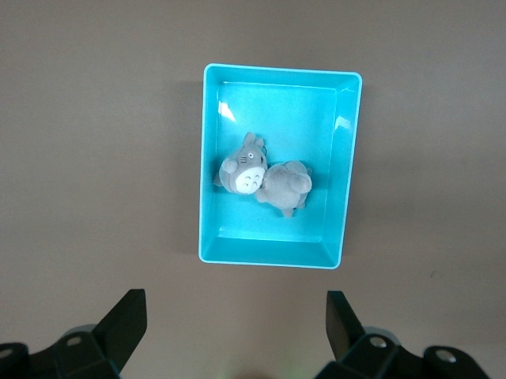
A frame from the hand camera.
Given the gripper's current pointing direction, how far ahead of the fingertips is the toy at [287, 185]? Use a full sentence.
The remaining forward travel before the fingers are even with the toy at [287, 185] is 35.5 cm.
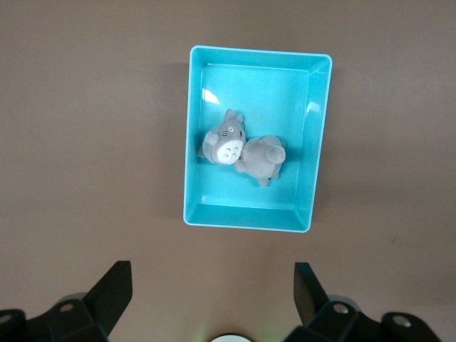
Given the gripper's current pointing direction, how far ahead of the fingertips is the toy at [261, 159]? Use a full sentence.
The remaining forward travel before the fingers are even with the toy at [261, 159] is 36.2 cm.
